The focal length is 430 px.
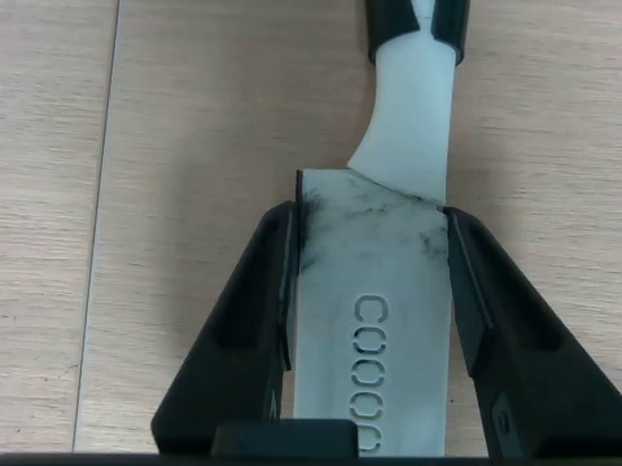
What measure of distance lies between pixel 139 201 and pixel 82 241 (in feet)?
0.071

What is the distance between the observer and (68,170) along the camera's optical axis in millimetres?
141

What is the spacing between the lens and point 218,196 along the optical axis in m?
0.138

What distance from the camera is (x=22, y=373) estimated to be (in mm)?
136

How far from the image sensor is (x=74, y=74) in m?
0.144

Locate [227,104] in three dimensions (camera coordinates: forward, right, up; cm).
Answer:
(14.1, -2.7, 4.2)

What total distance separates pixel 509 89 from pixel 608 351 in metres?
0.091

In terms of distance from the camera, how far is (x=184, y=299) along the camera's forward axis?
13.5cm

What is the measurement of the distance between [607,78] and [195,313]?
0.514ft

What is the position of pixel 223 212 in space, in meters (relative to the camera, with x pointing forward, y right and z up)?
(0.137, -0.028, 0.006)

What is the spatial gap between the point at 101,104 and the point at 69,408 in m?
0.097

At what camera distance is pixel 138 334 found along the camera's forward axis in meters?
0.135

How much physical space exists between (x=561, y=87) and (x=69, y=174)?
6.48 inches

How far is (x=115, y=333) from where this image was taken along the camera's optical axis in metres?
0.135

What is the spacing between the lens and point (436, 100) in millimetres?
124

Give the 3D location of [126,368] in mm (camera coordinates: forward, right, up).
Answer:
(134, -57, -42)

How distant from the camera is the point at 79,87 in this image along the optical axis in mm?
144

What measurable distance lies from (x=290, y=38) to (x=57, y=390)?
0.134 metres
